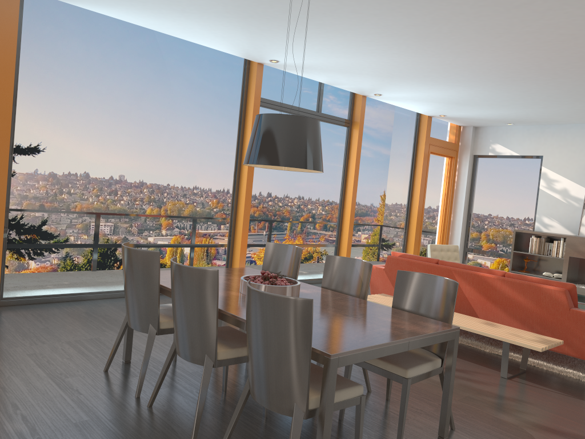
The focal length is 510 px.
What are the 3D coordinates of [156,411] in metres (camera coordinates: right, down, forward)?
(-0.85, 1.23, 3.17)

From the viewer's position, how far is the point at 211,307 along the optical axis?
114 inches

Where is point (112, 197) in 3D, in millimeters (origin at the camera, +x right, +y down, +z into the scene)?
(-2095, -204, 5889)

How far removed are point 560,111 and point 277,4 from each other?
18.7 feet

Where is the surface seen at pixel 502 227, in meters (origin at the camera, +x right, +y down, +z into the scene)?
(4.18, 0.24, 10.08)

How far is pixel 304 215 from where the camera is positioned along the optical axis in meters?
8.01

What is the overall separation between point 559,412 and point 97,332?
3.88 m

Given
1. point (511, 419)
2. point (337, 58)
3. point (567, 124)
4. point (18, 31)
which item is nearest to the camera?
point (511, 419)

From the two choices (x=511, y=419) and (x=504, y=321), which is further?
(x=504, y=321)

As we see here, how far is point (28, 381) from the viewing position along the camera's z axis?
343 centimetres

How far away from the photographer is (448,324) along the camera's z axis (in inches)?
125

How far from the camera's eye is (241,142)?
7.01m

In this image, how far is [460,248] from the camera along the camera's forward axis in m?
10.5

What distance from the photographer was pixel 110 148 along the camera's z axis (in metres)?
5.82

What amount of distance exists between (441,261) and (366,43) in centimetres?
255

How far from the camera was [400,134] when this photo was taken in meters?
9.49

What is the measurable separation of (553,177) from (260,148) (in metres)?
7.83

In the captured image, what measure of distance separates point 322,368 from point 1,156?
390 cm

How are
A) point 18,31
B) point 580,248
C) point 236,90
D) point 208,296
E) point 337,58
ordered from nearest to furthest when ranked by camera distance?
point 208,296 → point 18,31 → point 337,58 → point 236,90 → point 580,248

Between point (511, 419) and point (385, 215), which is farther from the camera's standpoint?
point (385, 215)

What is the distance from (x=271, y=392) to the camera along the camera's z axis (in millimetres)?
2427

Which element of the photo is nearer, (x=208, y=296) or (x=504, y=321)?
(x=208, y=296)

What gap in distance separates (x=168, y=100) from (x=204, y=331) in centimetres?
405
